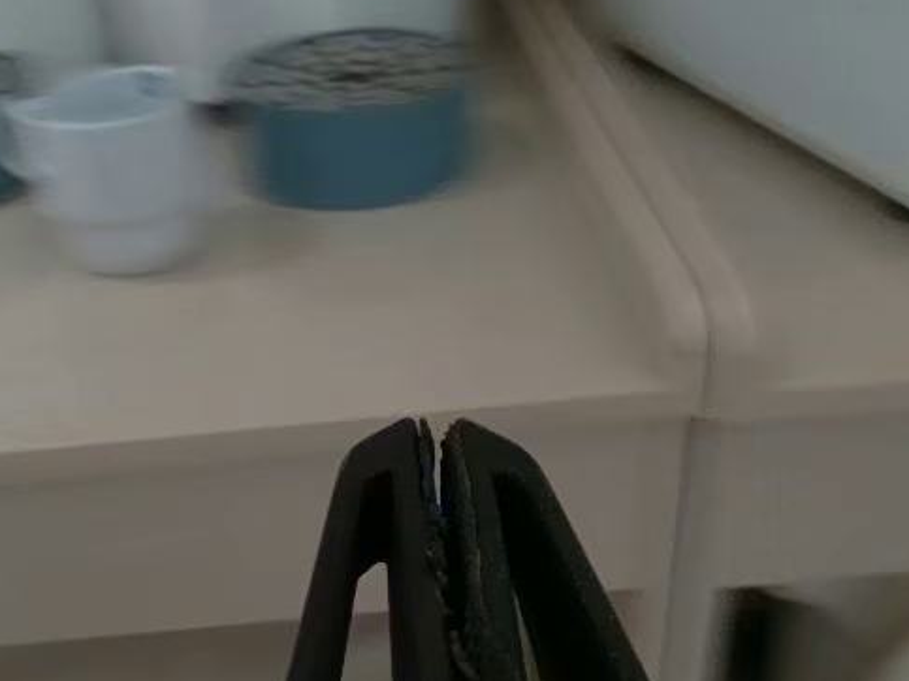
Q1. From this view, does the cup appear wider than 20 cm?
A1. No.

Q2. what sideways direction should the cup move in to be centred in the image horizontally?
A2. right

